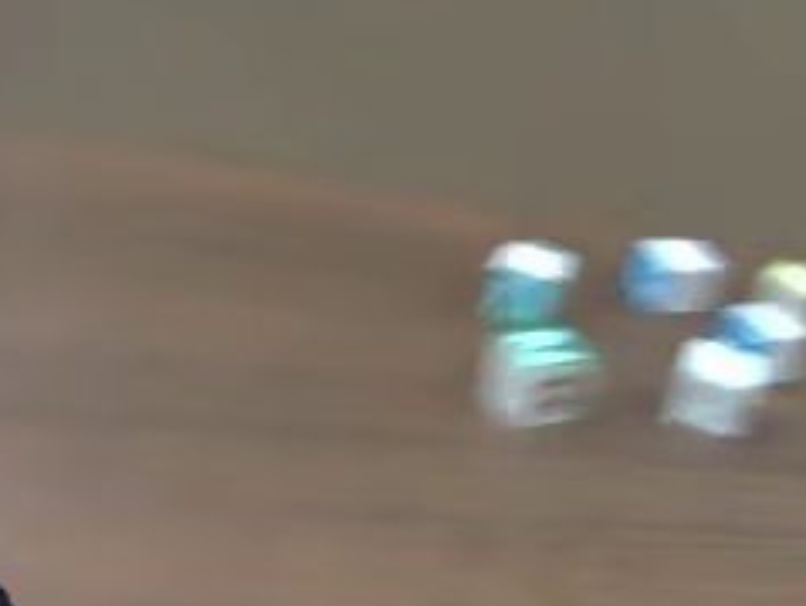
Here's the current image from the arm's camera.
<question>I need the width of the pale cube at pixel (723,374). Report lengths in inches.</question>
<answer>1.6</answer>
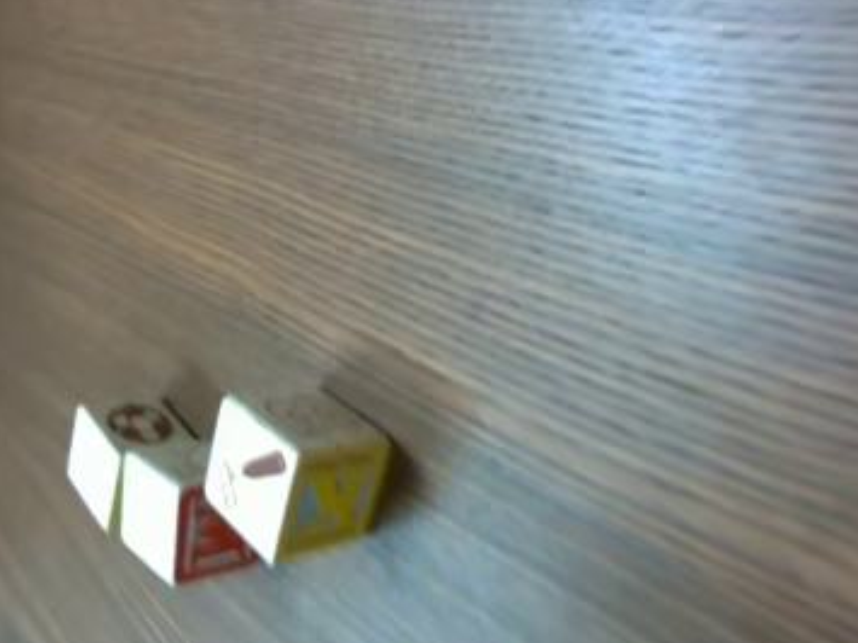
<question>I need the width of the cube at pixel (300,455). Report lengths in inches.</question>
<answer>1.7</answer>
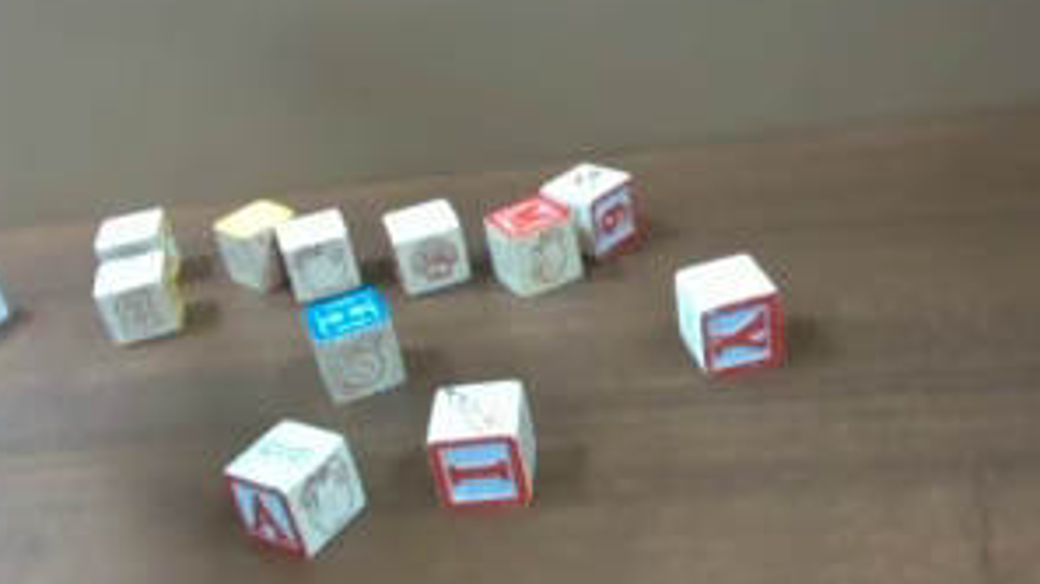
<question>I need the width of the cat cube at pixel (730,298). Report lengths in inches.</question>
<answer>1.4</answer>
